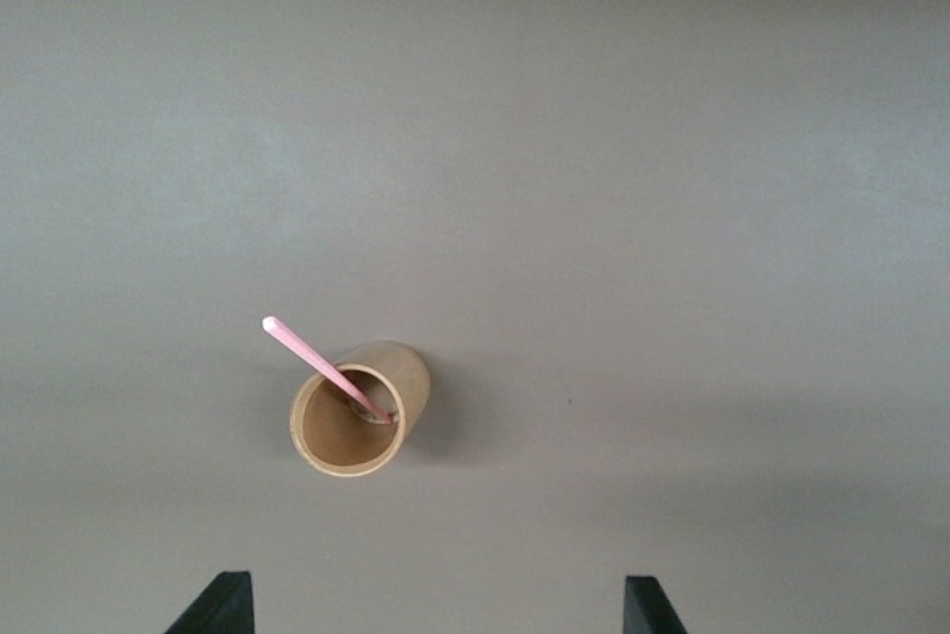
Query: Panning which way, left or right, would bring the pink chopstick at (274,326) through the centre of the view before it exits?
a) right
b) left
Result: b
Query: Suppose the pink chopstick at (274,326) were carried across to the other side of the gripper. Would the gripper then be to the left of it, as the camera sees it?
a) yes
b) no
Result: a
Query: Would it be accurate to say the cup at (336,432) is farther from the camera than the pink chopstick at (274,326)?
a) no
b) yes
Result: b
